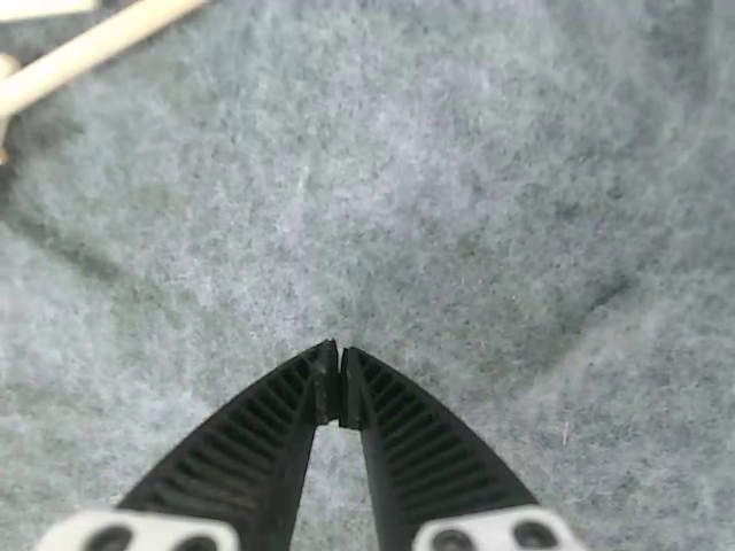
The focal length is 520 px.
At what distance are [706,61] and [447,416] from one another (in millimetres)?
97

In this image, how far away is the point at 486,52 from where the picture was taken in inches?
4.51

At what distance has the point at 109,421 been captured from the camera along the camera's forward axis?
0.135 metres

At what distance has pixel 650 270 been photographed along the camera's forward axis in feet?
0.414

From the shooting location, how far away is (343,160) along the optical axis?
0.393 ft

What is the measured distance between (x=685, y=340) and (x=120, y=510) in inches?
5.06

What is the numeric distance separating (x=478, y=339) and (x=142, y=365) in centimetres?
8.5

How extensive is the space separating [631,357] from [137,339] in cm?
12.4

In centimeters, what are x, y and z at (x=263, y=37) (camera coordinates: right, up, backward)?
(-2.5, 5.2, -11.3)

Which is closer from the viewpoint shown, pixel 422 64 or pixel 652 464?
pixel 422 64

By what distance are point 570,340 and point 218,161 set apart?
9.6 cm

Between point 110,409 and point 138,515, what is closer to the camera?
point 138,515

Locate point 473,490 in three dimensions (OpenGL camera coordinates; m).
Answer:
(0.016, -0.035, -0.085)

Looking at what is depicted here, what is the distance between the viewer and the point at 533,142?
119 mm

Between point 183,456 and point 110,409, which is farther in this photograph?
point 110,409

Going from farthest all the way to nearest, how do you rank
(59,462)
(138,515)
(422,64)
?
(59,462) → (422,64) → (138,515)

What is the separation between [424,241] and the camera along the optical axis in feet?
0.409

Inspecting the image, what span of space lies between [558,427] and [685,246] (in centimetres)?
5.5

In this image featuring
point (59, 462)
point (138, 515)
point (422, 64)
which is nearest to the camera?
point (138, 515)

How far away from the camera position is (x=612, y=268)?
126 mm

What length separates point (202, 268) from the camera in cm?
12.6

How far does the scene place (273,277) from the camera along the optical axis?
126 millimetres

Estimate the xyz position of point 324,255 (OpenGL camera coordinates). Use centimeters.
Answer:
(-1.3, 0.5, -12.5)
